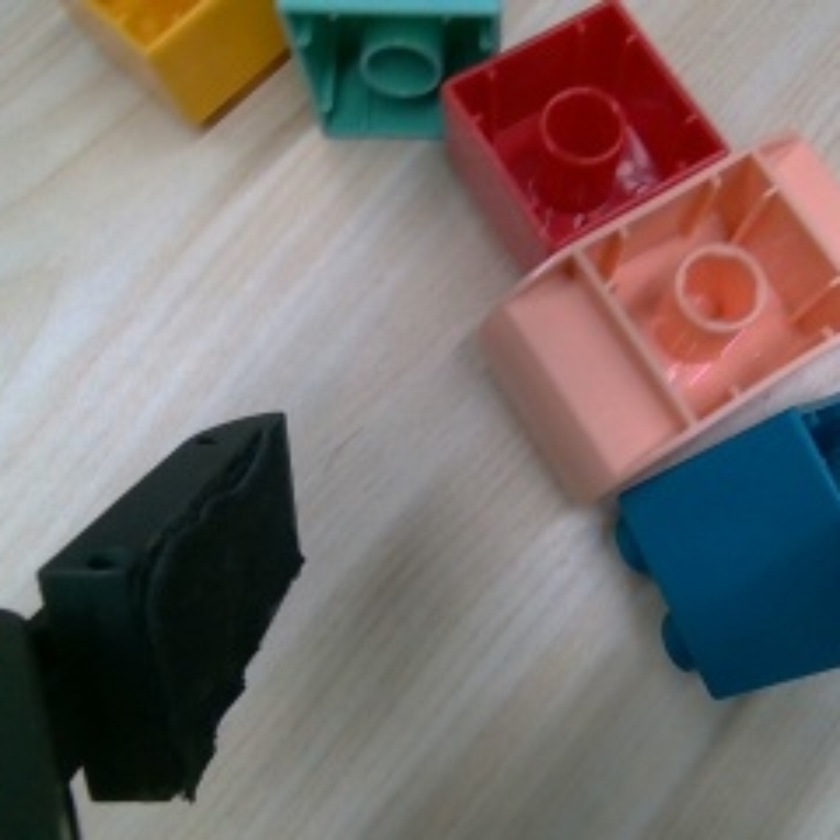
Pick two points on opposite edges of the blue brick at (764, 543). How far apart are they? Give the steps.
Real size ≈ 3.2 cm
Opposite edges: (734, 437), (802, 676)
Size in pixels = √((802 − 734)² + (676 − 437)²) = 248 px
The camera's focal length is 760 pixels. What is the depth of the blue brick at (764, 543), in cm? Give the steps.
Distance from the camera = focal length × real size ÷ size in pixels = 760 × 3.2 ÷ 248 = 9.8 cm
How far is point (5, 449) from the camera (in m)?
0.123
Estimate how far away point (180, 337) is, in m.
0.128
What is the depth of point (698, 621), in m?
0.105
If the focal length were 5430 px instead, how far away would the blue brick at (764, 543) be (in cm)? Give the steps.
Distance from the camera = focal length × real size ÷ size in pixels = 5430 × 3.2 ÷ 248 = 70.1 cm
